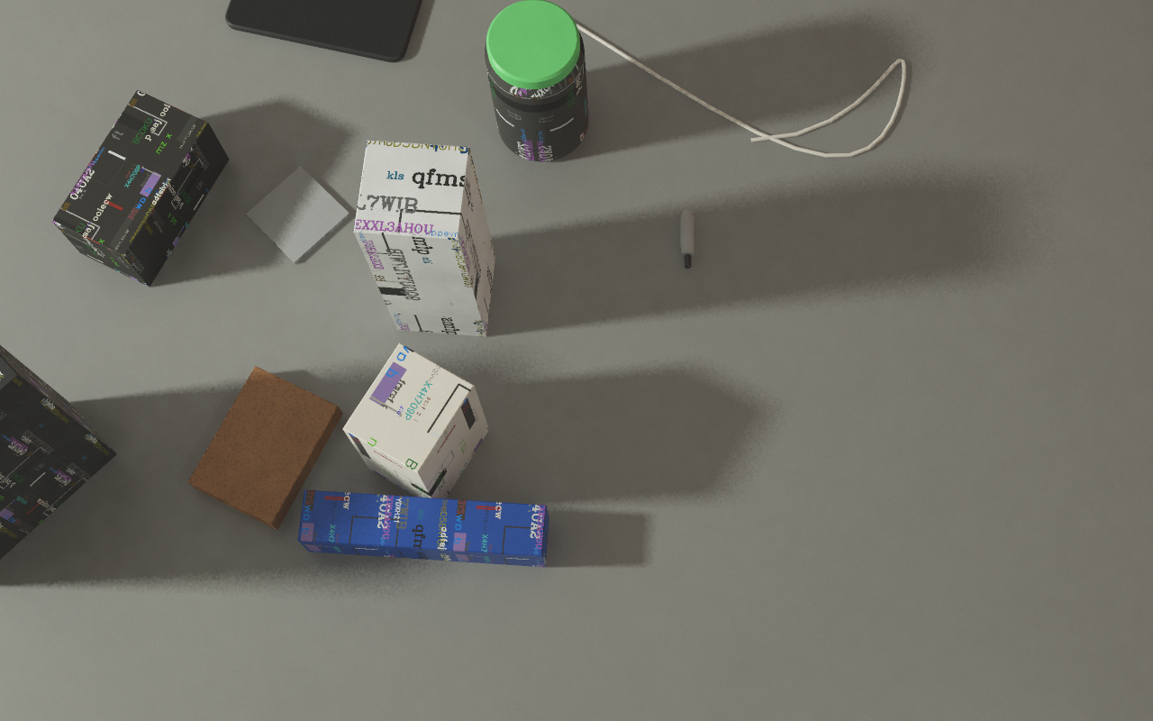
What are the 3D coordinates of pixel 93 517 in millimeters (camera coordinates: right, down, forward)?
(-378, 123, 1248)

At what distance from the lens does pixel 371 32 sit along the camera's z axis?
1.361m

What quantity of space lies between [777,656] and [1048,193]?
1.446 ft

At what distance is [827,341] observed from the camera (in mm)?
1270

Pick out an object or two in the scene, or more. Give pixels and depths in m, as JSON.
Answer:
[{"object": "box", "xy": [142, 187], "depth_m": 1.258}]

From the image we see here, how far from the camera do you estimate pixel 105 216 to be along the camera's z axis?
1.251m

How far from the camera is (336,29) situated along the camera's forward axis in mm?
1364

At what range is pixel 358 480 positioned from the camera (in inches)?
49.19

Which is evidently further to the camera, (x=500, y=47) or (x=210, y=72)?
(x=210, y=72)

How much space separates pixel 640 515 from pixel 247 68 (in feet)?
1.687

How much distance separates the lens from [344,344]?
128.5 centimetres

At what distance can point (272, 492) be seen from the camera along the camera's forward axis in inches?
48.24

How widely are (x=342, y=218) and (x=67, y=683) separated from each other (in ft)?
1.388

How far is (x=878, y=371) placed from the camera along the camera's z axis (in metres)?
1.260

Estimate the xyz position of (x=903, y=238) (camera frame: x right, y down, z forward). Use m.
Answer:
(0.265, -0.099, 1.294)

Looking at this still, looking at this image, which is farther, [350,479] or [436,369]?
[350,479]

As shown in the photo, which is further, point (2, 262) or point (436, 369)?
point (2, 262)

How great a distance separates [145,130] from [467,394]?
36.2cm
